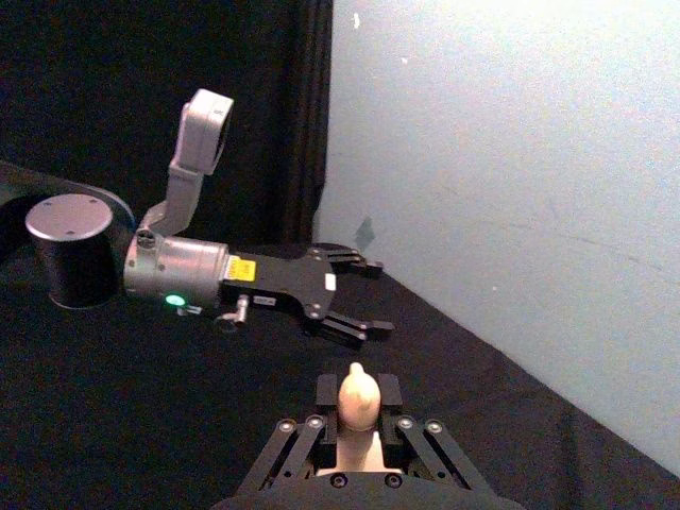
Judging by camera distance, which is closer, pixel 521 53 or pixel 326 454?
pixel 326 454

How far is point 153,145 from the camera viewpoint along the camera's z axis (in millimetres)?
854

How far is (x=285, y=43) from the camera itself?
0.900 metres

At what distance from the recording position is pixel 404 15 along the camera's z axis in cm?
69.3

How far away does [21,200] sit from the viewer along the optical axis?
31.4 centimetres

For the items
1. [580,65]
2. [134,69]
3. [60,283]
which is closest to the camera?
[60,283]

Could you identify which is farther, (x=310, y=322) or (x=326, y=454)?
(x=310, y=322)

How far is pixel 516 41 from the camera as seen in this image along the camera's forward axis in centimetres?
51.0

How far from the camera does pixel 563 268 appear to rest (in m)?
0.475

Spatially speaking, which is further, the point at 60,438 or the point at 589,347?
the point at 589,347

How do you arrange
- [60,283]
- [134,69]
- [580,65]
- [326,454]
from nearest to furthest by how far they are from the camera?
[326,454] < [60,283] < [580,65] < [134,69]

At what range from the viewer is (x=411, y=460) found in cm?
12.7

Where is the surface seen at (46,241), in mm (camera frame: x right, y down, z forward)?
(-210, -10, 299)

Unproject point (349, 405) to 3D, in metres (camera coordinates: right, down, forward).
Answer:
(0.004, 0.052, 0.145)

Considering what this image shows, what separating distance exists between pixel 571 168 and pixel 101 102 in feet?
2.650

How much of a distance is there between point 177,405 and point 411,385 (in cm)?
24.4

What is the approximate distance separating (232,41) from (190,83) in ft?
0.397

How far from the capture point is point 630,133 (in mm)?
405

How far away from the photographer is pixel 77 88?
0.769m

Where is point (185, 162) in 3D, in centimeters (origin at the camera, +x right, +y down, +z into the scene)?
(-9.8, -6.0, 26.7)

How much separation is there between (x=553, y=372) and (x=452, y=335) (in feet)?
0.442

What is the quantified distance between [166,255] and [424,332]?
374 mm

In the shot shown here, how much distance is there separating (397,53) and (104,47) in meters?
0.538
